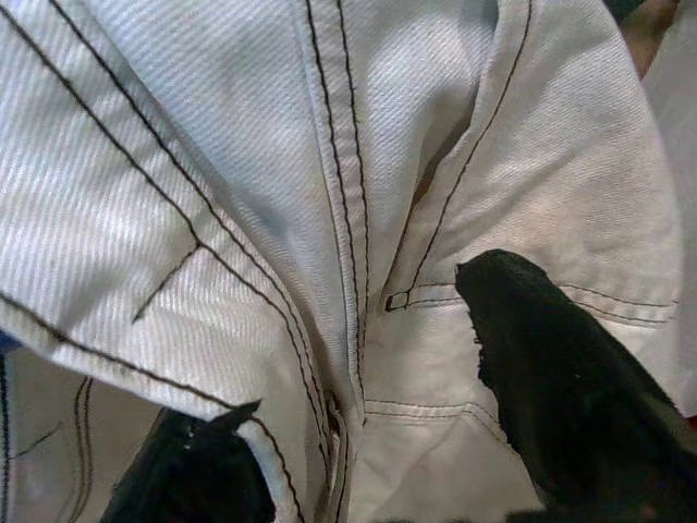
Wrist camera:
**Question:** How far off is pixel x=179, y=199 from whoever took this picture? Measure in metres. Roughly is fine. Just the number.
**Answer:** 0.07

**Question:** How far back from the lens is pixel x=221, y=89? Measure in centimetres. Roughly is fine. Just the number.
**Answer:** 6

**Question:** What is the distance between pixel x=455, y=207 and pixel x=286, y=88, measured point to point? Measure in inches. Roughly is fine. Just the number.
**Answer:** 2

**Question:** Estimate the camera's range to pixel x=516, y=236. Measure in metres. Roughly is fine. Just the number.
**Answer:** 0.12

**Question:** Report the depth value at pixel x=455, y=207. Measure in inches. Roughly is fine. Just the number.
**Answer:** 4

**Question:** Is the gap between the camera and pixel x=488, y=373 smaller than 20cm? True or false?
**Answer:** true

